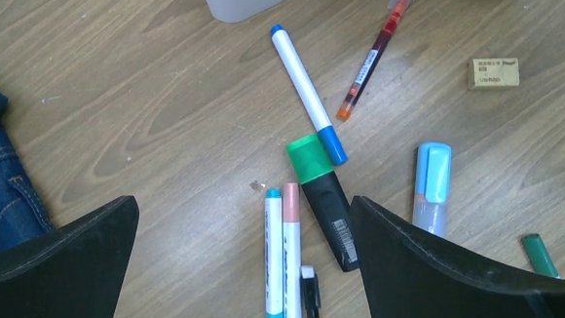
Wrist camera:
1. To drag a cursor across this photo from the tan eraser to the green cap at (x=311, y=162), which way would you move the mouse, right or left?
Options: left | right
left
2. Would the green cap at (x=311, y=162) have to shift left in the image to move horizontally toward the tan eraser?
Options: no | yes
no
